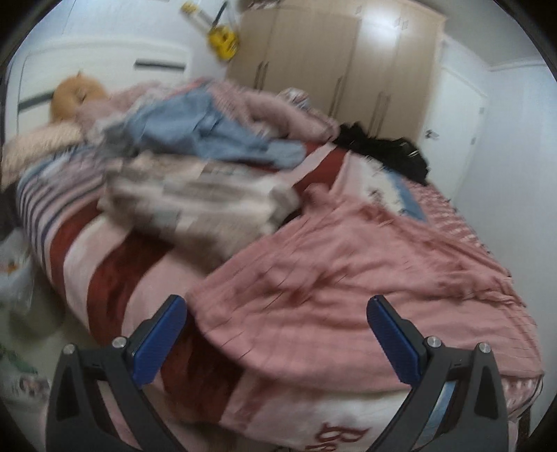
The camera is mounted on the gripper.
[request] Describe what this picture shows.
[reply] A bedroom with an unmade bed covered in rumpled bedding, a pillow and clothes, with a wardrobe behind it and two blue-and-black gripper fingers in the foreground.
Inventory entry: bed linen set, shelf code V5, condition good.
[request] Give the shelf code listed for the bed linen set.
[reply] Shelf code V5
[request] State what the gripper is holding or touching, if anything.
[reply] The gripper is open and doesn't appear to be holding anything.
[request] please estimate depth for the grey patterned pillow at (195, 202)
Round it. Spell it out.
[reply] Twenty-two centimetres.
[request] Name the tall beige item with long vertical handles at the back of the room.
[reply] It looks like a wardrobe or closet with beige doors.
